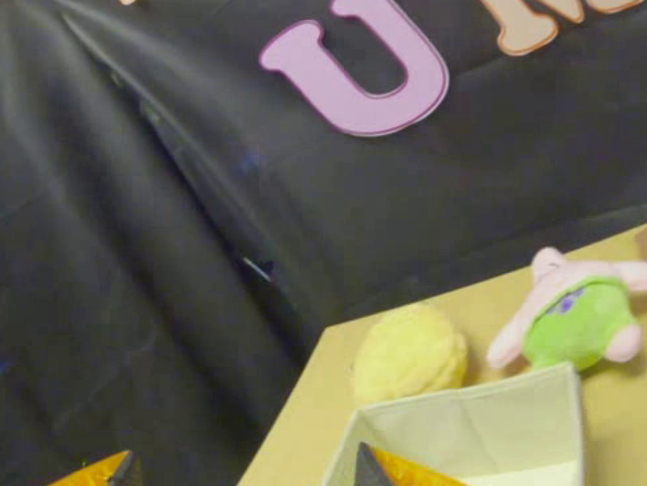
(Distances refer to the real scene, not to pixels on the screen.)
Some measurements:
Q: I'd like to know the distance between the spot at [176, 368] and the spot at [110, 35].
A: Around 938 mm
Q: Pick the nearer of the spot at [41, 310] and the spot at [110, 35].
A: The spot at [41, 310]
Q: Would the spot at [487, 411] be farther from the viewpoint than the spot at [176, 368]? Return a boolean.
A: False
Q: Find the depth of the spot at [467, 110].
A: Around 725 mm
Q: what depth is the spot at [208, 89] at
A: Around 892 mm
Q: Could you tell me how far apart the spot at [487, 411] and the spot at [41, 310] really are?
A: Around 753 mm
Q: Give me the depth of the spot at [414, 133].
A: Around 786 mm
